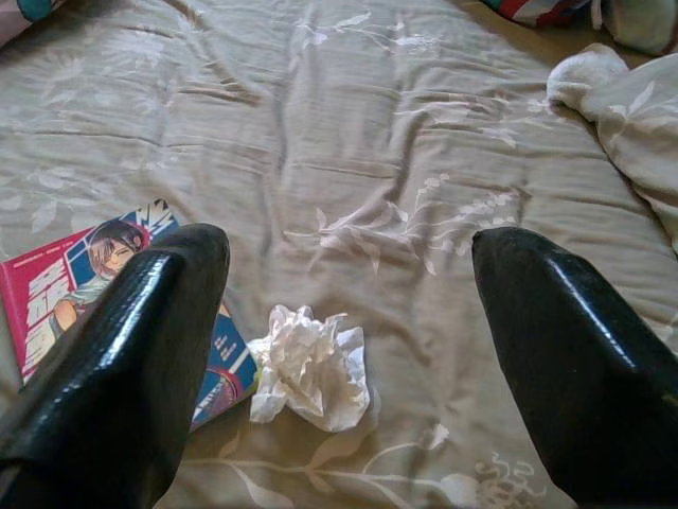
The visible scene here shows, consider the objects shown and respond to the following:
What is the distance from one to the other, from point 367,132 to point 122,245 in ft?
0.979

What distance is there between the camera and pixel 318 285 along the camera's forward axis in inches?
14.50

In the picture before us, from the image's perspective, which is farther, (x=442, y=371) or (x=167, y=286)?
(x=442, y=371)

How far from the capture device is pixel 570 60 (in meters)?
0.578

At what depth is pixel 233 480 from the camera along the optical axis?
281 millimetres

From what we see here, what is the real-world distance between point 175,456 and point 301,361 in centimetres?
21.8

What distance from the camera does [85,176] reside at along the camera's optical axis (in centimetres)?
42.3

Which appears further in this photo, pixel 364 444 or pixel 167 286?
pixel 364 444

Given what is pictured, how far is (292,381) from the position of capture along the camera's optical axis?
0.284 metres

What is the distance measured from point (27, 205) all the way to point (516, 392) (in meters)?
0.459

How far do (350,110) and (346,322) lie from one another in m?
0.295

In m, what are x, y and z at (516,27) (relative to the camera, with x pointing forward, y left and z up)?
(0.663, -0.281, 0.354)

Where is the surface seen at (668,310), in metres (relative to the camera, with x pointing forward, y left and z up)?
(0.382, -0.301, -0.054)

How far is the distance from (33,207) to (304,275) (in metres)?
0.264

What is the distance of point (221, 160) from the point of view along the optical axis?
17.96 inches

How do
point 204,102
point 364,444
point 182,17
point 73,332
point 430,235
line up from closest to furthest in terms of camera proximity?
point 73,332 < point 364,444 < point 430,235 < point 204,102 < point 182,17

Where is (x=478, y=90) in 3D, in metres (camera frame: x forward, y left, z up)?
(0.577, -0.191, 0.219)

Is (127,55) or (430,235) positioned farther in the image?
(127,55)

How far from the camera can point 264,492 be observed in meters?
0.280

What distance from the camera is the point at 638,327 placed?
0.060 meters

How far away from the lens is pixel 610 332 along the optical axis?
0.197 feet

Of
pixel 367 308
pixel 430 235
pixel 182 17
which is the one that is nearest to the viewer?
pixel 367 308

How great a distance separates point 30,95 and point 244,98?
0.243m
